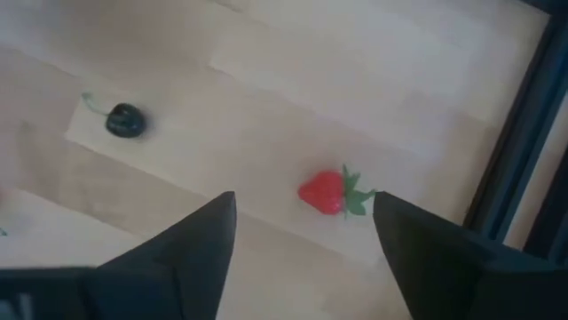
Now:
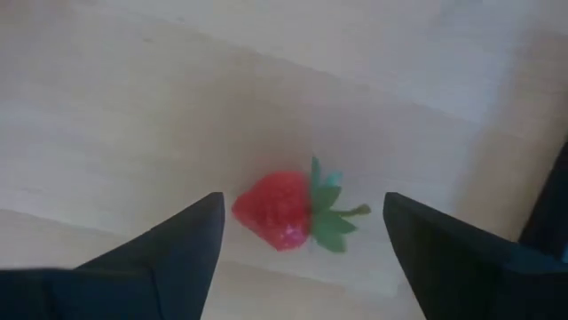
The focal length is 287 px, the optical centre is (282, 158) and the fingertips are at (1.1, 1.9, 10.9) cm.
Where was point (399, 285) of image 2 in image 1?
[379, 258]
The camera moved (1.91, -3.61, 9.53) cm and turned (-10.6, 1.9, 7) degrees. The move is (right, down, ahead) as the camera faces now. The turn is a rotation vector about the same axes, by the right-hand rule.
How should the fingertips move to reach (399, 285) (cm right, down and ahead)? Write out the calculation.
Same point in image 1: (379, 258)
Lens distortion: small
Corrected for the turn = (379, 258) rotated by (10.6, -1.9, -7) degrees = (372, 190)
Disparity in y = 190 − 285 = -95 px
Pixels from centre = 190 − 158 = 32 px
Depth = (focal length × move down − pixels from centre × move ahead) / disparity = (287 × (-3.61) − 32 × 9.53) / (-95) = (-1036.07 − 304.96) / (-95) = -1341.03 / (-95) = 14.1 cm
Right of the camera = (x − centre x) × depth / focal length = (399 − 282) × 14.1 / 287 = 5.7 cm
Down from the camera = (y − centre y) × depth / focal length = (285 − 158) × 14.1 / 287 = 6.2 cm
Offset = (right, down, depth) − fingertips = (5.7, 6.2, 14.1) − (1.1, 1.9, 10.9) = (4.6, 4.3, 3.2) cm
Would the fingertips close on that exact spot? no
